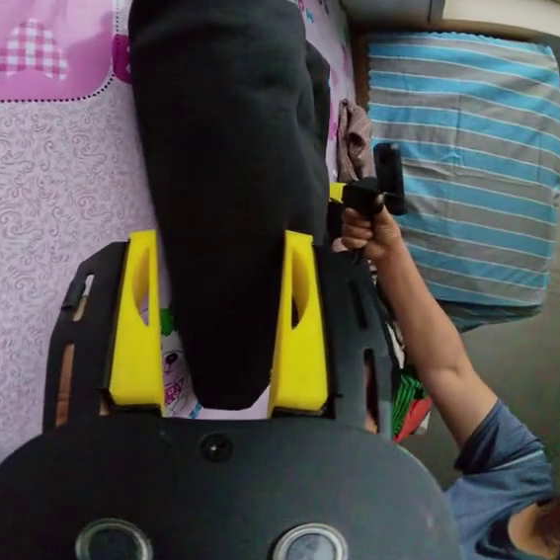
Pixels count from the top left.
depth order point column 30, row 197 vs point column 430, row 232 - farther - point column 430, row 232
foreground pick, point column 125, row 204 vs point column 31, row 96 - point column 31, row 96
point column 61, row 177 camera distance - 12.0cm
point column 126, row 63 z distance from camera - 13.5cm
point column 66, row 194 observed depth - 12.6cm
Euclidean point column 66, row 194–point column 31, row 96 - 6.4cm
